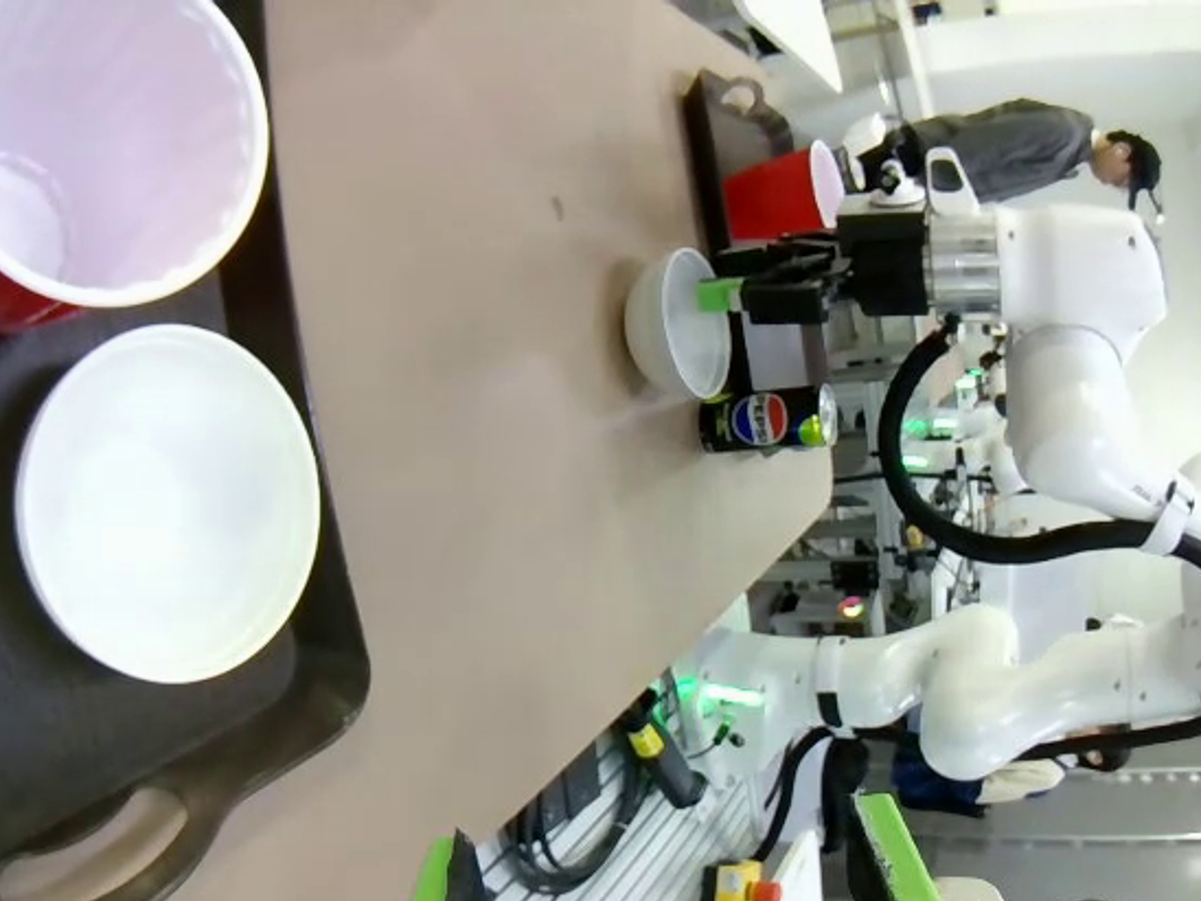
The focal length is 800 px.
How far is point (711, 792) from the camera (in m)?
1.005
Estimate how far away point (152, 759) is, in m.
0.258
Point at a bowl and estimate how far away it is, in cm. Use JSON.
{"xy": [167, 509], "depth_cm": 26.3}
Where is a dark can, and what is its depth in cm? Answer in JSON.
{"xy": [794, 417], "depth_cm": 64.9}
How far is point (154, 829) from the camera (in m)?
0.250
